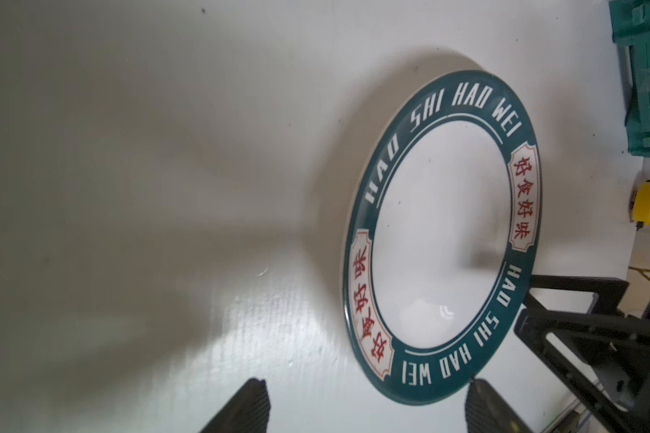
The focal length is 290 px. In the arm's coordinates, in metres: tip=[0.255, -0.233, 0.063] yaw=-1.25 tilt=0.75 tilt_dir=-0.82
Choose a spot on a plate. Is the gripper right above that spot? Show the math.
Plate: at (443, 229)
Where the gripper would land: (299, 332)
Error right in the image ~ 0.094 m
Error up in the image ~ 0.034 m
Image right, in the arm's axes = (cos(yaw), sin(yaw)) = (cos(-1.25), sin(-1.25)) = (0.315, -0.949)
Image up, in the arm's axes = (-sin(yaw), cos(yaw)) = (0.949, 0.315)
Move = error right * image right + error up * image up = 0.094 * (0.315, -0.949) + 0.034 * (0.949, 0.315) = (0.062, -0.078) m
Goal = tip + move = (0.255, -0.233) + (0.062, -0.078) = (0.317, -0.311) m
Length of the move = sqrt(0.062**2 + (-0.078)**2) = 0.100 m
Lined up (within 0.02 m)? 0.100 >= 0.02, so no
